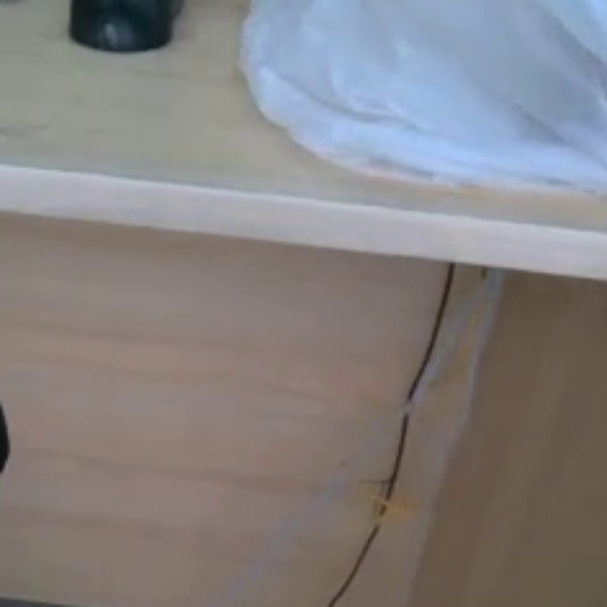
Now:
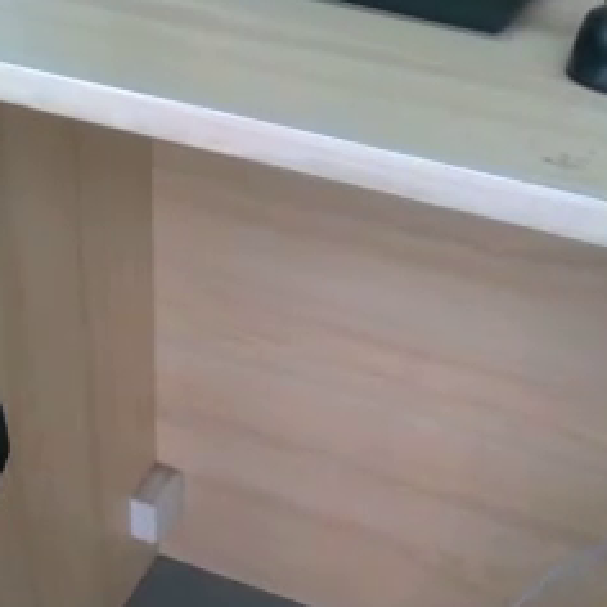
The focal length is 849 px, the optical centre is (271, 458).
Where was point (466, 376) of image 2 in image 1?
[164, 351]
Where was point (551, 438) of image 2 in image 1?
[261, 397]
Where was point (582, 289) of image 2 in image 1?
[247, 248]
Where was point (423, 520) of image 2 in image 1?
[165, 500]
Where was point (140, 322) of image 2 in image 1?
out of view
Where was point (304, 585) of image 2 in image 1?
[70, 587]
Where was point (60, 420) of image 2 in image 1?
out of view
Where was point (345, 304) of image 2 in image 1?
[24, 298]
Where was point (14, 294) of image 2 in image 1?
out of view
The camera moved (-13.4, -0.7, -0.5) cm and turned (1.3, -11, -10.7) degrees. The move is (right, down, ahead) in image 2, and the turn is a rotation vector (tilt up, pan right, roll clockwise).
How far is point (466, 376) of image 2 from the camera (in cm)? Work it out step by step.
Match in image 1: (164, 351)
Lens distortion: small
Corrected for the turn = (164, 351) rotated by (-1.3, 11, 10.7) degrees = (347, 368)
Shift in x = 347 - 466 = -119 px
Pixels from centre = 347 - 271 = 76 px
Depth = (focal length · move right - pixels from centre · move ahead) / shift = (849 · (-13.4) - 76 · (-0.5)) / (-119) = (-11376.6 - (-38)) / (-119) = -11338.6 / (-119) = 95.3 cm
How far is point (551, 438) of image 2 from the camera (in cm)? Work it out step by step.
Match in image 1: (261, 397)
Lens distortion: small
Corrected for the turn = (261, 397) rotated by (-1.3, 11, 10.7) degrees = (435, 430)
Shift in x = 435 - 551 = -116 px
Pixels from centre = 435 - 271 = 164 px
Depth = (focal length · move right - pixels from centre · move ahead) / shift = (849 · (-13.4) - 164 · (-0.5)) / (-116) = (-11376.6 - (-82)) / (-116) = -11294.6 / (-116) = 97.4 cm
